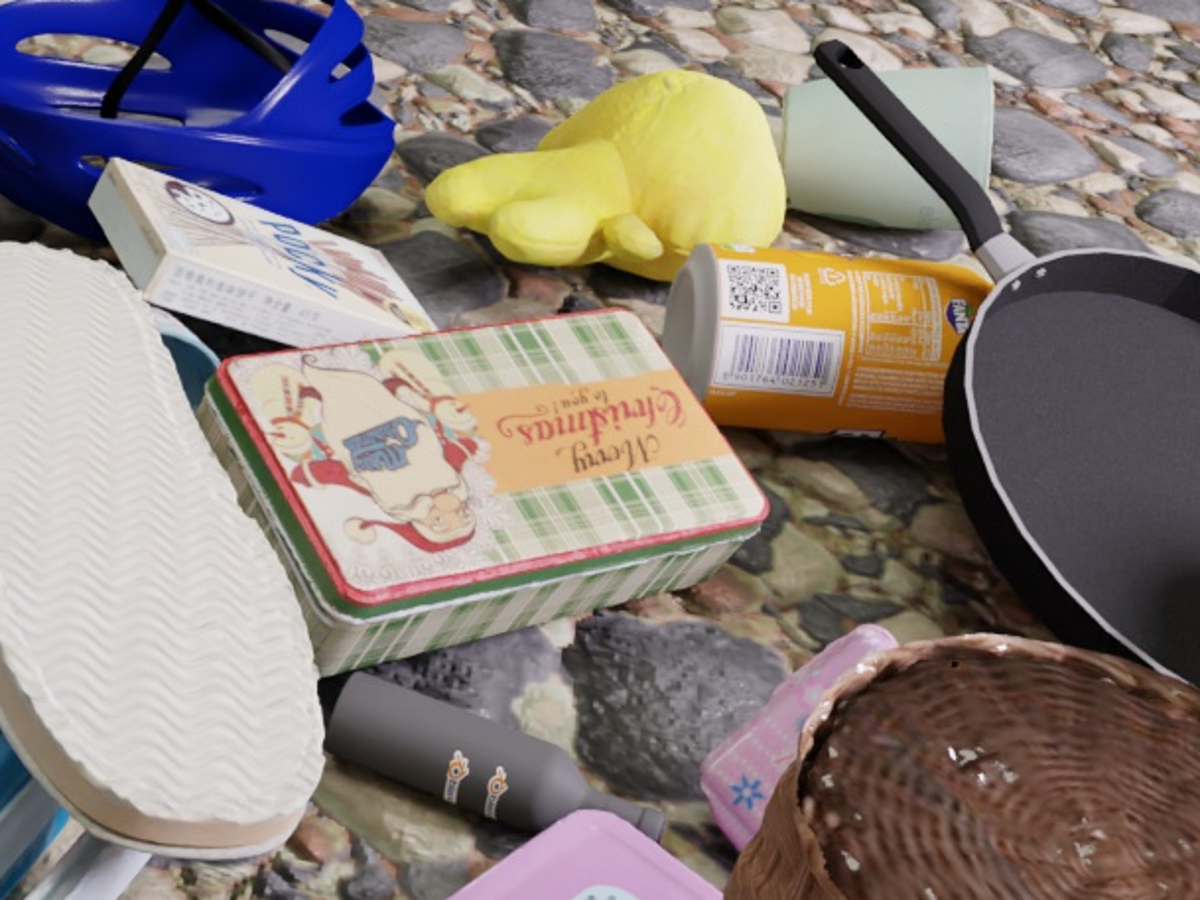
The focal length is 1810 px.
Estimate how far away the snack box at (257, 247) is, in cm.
78.4
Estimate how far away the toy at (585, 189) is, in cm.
88.1
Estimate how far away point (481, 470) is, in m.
0.646
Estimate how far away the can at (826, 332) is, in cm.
79.0
